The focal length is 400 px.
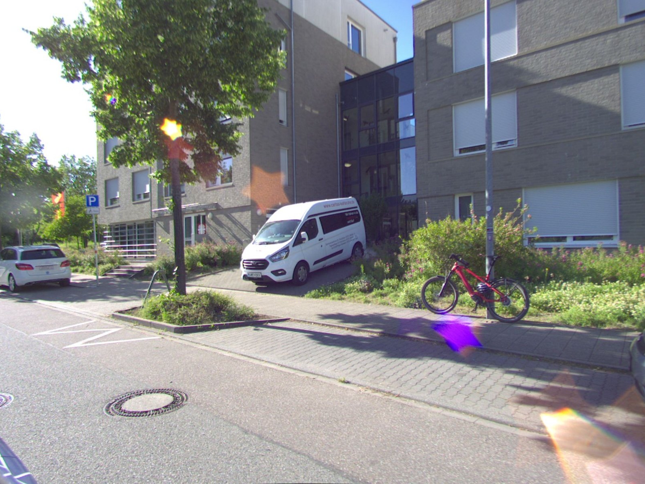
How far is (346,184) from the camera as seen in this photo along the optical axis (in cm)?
2302

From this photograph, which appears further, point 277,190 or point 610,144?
point 277,190

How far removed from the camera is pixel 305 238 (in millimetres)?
11683

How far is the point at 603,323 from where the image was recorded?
265 inches

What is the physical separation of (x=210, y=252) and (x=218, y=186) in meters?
4.01

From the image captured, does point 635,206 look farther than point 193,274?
No

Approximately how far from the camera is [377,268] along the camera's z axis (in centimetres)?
1110

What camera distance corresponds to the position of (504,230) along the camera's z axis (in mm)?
10374

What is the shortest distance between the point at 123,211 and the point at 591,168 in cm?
2449

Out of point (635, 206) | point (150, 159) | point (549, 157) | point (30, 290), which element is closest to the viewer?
point (150, 159)

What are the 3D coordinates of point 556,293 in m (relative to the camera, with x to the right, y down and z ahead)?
(4.67, 0.99, 8.20)

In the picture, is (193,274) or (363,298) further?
(193,274)

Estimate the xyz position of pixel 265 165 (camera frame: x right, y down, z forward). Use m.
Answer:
(-2.66, -3.42, 18.45)

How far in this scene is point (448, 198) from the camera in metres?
14.3

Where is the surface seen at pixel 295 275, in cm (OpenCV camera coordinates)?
(-78, 93, 1155)

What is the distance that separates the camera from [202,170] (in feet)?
30.5

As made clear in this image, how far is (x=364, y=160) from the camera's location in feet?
83.8

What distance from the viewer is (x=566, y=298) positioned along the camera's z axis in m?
7.98

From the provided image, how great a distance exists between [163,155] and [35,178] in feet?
40.3

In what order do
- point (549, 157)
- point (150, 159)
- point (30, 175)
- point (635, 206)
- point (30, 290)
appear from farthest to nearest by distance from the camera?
1. point (30, 175)
2. point (30, 290)
3. point (549, 157)
4. point (635, 206)
5. point (150, 159)

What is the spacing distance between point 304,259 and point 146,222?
16.6m

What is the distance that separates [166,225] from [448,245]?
55.4ft

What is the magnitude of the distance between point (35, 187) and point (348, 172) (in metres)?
17.3
